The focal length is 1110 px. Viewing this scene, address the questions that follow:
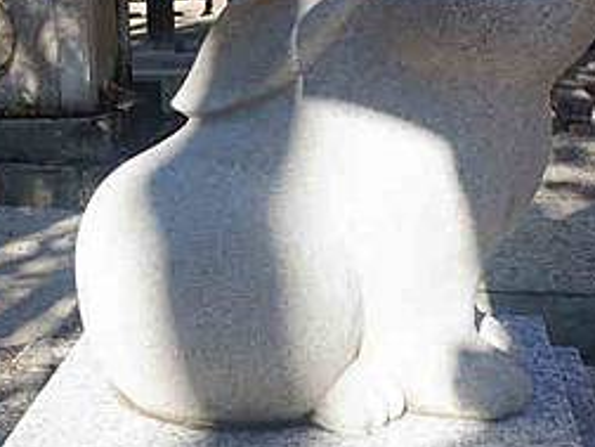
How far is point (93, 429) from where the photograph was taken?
2.27m

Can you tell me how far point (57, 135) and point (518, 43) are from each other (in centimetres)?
450

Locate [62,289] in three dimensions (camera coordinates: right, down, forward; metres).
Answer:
(-1.03, 0.29, 4.81)

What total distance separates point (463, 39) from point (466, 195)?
1.01 ft

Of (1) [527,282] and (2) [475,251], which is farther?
(1) [527,282]

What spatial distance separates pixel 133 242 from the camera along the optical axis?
7.10ft

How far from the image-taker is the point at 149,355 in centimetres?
222

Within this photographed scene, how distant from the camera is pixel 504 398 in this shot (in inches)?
91.1

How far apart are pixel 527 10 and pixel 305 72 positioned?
43 centimetres

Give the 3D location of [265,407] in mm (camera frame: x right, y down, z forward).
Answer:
(-66, 370, 2248)

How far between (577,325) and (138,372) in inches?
108

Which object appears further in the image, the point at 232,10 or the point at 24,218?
the point at 24,218

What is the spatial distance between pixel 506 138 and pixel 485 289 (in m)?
2.71

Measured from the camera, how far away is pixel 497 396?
2.31 metres

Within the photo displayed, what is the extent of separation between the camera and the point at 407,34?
214cm

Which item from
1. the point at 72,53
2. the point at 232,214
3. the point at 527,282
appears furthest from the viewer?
the point at 72,53

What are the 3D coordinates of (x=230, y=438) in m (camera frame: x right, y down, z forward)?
(-0.14, 0.43, 2.26)

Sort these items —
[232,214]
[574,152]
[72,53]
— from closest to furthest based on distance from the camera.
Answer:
[232,214] < [72,53] < [574,152]

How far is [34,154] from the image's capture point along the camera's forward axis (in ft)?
20.6

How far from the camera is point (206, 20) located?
43.0ft

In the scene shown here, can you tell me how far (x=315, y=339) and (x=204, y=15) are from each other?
11.8 metres

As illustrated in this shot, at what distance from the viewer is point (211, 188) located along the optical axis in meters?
2.16

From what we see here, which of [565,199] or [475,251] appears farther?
[565,199]
